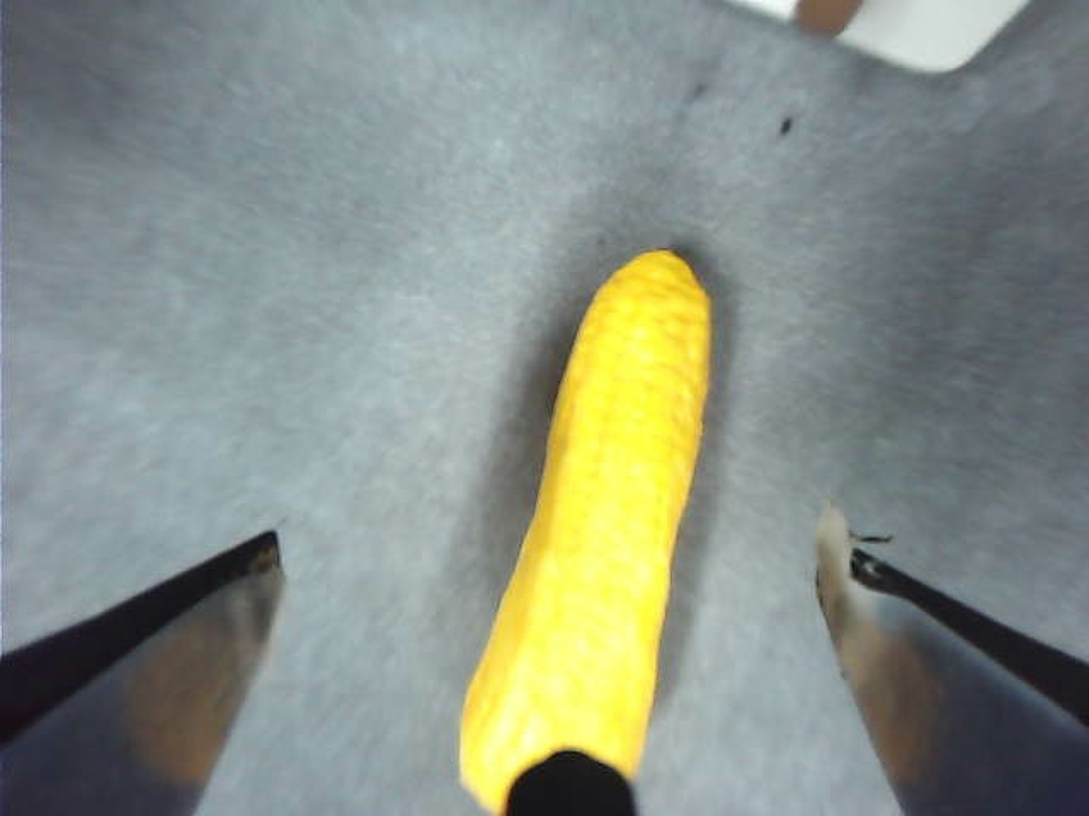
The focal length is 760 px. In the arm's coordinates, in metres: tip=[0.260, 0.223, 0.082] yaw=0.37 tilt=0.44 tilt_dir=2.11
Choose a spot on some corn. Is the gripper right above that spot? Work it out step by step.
Corn: pixel (613, 543)
Where the gripper would land: (567, 533)
Error right in the picture ~ 0.010 m
Error up in the picture ~ -0.002 m
Picture right, in the arm's axes = (cos(yaw), sin(yaw)) = (cos(0.37), sin(0.37)) = (0.932, 0.362)
Picture up, in the arm's axes = (-sin(yaw), cos(yaw)) = (-0.362, 0.932)
Move = error right * picture right + error up * picture up = 0.010 * (0.932, 0.362) + (-0.002) * (-0.362, 0.932) = (0.010, 0.002) m
New position = tip + move = (0.260, 0.223) + (0.010, 0.002) = (0.270, 0.225) m
Distance to move = sqrt(0.010**2 + 0.002**2) = 0.010 m
Lined up (within 0.02 m)? 0.010 < 0.02, so yes
